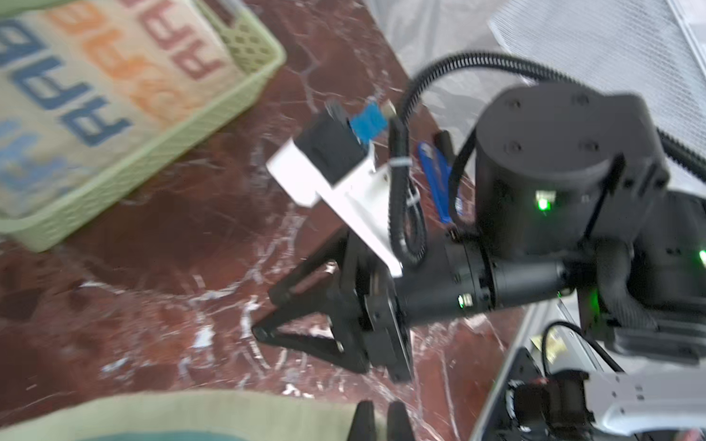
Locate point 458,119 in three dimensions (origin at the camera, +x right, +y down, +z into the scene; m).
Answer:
(0.234, -0.205, 0.696)

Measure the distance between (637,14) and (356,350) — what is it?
22.18 inches

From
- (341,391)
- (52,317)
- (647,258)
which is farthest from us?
(341,391)

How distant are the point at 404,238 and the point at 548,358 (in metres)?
0.582

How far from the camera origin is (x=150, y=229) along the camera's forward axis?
1.093ft

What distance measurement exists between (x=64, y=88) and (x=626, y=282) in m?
0.456

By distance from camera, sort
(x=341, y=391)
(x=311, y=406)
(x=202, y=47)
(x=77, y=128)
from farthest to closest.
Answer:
(x=202, y=47) > (x=341, y=391) > (x=77, y=128) > (x=311, y=406)

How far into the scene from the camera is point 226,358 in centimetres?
32.4

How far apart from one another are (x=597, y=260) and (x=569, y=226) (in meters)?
0.036

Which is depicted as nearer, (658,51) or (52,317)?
(52,317)

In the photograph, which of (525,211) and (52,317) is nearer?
(525,211)

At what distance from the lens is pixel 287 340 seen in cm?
21.7

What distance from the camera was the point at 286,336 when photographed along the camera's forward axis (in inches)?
8.57

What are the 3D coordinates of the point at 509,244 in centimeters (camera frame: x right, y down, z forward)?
(7.8, 1.1, 15.1)

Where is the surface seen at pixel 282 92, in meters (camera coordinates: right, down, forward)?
(-0.097, -0.169, 0.481)

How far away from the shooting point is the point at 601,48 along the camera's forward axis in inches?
17.63

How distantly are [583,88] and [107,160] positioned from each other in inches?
14.67

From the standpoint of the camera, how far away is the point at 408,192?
17.2cm

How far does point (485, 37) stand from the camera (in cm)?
60.4

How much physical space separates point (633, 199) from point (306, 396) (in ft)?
1.109

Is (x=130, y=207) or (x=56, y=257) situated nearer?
(x=56, y=257)

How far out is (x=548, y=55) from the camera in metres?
0.491

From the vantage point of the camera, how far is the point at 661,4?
406 millimetres
